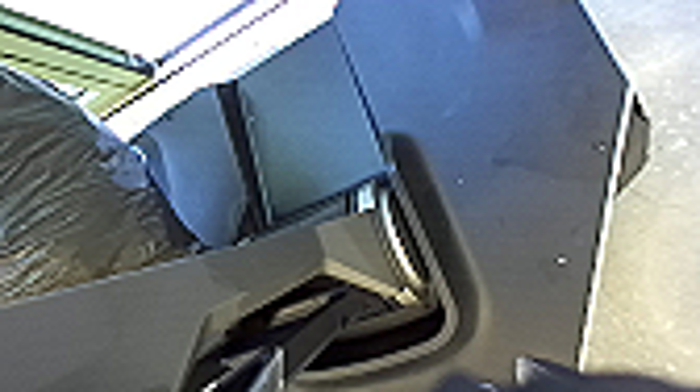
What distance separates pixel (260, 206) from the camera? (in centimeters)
51.3 centimeters.
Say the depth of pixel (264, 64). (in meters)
0.560 meters.
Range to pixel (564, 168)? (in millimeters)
350 millimeters.
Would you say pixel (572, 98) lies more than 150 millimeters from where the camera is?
Yes.
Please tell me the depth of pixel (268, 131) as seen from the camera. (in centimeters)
53.8 centimeters.
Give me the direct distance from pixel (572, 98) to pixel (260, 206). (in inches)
15.1 inches.
